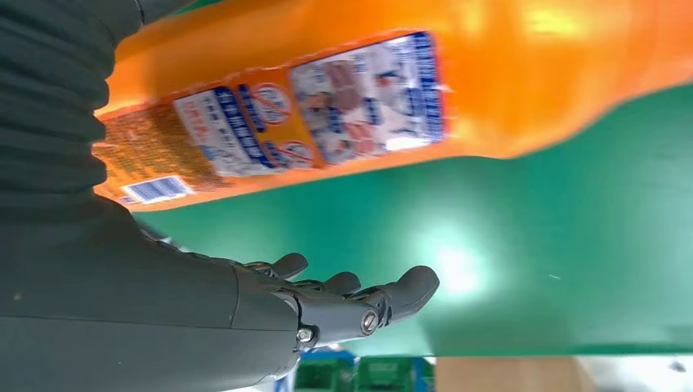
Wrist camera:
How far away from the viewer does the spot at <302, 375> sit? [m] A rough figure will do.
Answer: 2.5 m.
